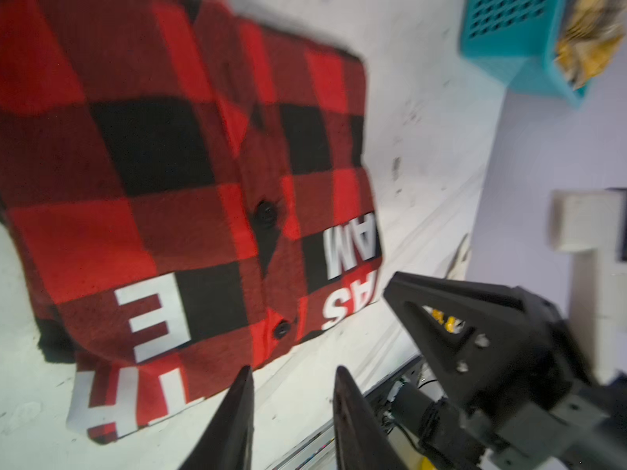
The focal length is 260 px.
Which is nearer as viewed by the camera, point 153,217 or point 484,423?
point 153,217

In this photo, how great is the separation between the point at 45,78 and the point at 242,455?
0.449ft

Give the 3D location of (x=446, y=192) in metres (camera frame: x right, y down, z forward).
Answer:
(0.221, -0.067, 0.453)

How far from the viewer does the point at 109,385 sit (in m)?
0.122

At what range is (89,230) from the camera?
0.105m

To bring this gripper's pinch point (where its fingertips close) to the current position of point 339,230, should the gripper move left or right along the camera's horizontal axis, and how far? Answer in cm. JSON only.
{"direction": "right", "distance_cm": 2.5}

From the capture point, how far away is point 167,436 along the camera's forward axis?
0.206 meters

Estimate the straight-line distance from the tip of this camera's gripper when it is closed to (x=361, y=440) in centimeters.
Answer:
3.5

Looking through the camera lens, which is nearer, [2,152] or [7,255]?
[2,152]

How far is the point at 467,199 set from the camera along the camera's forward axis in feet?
1.717

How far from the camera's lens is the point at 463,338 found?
0.181 metres

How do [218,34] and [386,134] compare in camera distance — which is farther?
[386,134]

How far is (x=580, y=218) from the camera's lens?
0.451 ft

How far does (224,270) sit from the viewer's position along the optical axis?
5.51 inches

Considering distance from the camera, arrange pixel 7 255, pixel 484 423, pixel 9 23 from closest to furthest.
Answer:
pixel 9 23 → pixel 7 255 → pixel 484 423

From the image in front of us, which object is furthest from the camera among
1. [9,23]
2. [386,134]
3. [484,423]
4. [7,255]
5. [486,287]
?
[386,134]

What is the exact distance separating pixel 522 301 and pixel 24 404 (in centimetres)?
30.3

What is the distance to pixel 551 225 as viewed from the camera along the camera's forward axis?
149 mm

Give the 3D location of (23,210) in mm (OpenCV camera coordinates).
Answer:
(-109, -9, 92)

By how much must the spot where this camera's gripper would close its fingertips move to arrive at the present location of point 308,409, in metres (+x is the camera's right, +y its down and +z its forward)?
(0.000, 0.153, 0.235)

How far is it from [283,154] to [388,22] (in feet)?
0.681

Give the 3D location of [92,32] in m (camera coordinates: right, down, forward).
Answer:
(-0.083, -0.071, 0.093)

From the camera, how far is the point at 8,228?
3.62 inches

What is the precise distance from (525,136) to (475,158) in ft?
0.520

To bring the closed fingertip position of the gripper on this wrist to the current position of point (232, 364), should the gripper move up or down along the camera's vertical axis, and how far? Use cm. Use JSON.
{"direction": "down", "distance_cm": 2.3}

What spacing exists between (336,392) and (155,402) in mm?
100
